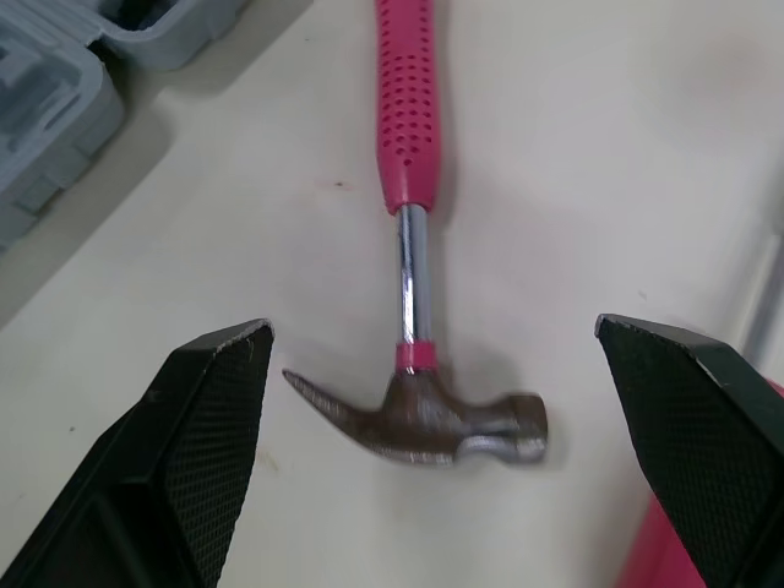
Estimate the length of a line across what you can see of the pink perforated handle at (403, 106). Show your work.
Actual span ≈ 2.0 cm
Edge pixels: (377, 107), (437, 106)
Span in pixels = sqrt((437 - 377)^2 + (107 - 106)^2) = 60 px
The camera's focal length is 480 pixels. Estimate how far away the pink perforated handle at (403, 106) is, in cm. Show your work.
Depth = focal length * actual span / span in pixels = 480 * 2.0 / 60 = 16.0 cm
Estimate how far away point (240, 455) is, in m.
0.081
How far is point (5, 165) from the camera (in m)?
0.143
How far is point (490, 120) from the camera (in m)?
0.162
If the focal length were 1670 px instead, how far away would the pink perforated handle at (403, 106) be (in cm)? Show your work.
Depth = focal length * actual span / span in pixels = 1670 * 2.0 / 60 = 55.7 cm
